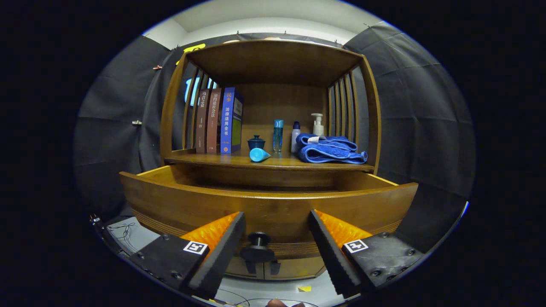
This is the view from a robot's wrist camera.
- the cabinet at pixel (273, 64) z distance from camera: 0.394 metres.
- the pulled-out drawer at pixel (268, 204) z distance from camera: 0.147 metres.
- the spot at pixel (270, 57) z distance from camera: 0.346 metres.
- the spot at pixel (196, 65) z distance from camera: 0.332 metres.
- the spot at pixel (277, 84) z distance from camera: 0.589 metres.
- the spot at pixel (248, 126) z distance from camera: 0.631 metres.
